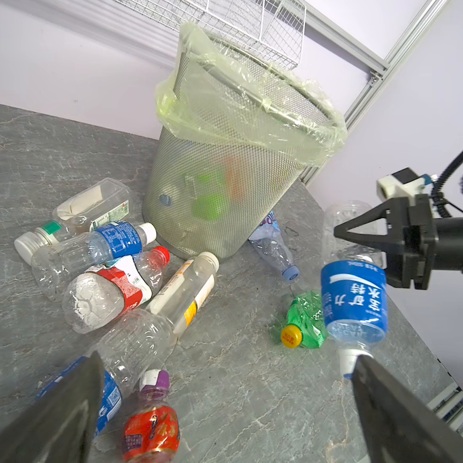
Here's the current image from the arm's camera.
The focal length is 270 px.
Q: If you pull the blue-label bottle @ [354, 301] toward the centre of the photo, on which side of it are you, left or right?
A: Left
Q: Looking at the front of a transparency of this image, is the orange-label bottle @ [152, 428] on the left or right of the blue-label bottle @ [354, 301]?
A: Left
